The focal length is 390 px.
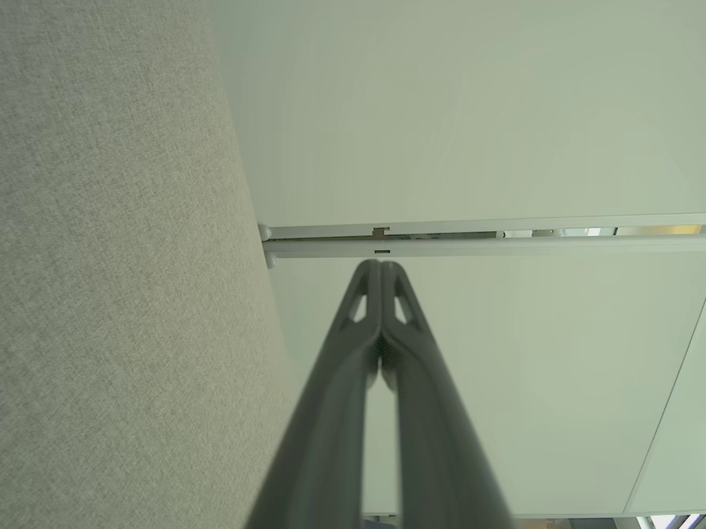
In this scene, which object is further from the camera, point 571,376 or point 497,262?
point 571,376

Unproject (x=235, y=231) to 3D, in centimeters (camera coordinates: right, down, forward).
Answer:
(-11.2, -3.2, 37.4)

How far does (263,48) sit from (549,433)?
113.7 cm

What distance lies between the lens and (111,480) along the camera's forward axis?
0.701ft

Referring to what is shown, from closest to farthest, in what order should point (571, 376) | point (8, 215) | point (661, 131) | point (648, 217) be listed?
point (8, 215), point (661, 131), point (648, 217), point (571, 376)

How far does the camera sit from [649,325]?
846mm

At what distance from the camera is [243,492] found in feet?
1.23

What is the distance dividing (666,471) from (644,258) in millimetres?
693

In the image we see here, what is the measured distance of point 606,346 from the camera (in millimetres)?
883

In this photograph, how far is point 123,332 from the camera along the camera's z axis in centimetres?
22.4

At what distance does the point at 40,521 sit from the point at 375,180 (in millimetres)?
694

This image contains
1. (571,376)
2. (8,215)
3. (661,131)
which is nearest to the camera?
(8,215)

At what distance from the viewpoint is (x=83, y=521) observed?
0.642ft

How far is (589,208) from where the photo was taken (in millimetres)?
747

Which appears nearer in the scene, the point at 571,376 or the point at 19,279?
the point at 19,279

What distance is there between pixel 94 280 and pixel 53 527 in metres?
0.12

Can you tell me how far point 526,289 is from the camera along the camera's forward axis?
843mm

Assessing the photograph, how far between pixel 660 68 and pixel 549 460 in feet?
3.27

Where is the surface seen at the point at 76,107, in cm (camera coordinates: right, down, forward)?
(-13.7, -7.8, 19.0)

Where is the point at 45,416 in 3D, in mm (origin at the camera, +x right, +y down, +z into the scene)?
(-138, 68, 176)

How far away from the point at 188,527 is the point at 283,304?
2.175ft

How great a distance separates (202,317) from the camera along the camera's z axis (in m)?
0.31

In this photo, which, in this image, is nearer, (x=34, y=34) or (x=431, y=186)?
(x=34, y=34)
